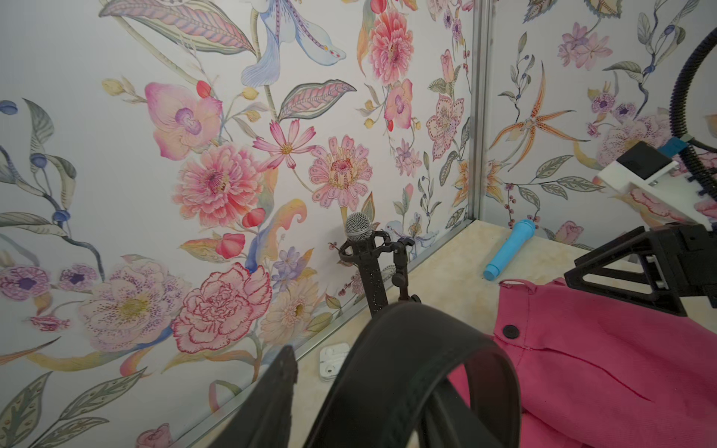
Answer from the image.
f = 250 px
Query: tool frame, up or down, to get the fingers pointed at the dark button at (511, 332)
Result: Down
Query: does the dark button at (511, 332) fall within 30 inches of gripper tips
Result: Yep
